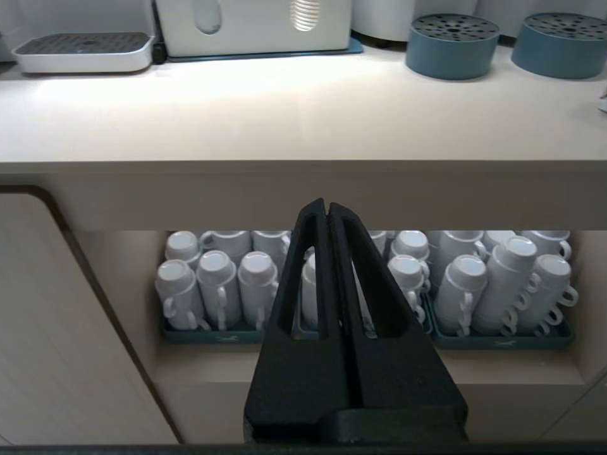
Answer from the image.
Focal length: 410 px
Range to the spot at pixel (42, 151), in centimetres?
43.1 centimetres

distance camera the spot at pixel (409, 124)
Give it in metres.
0.477 metres

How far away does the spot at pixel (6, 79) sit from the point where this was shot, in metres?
0.578 metres

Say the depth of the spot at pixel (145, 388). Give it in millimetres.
750 millimetres

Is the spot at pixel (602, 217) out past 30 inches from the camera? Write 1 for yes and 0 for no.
0

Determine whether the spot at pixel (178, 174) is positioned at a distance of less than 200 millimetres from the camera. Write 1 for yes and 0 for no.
0

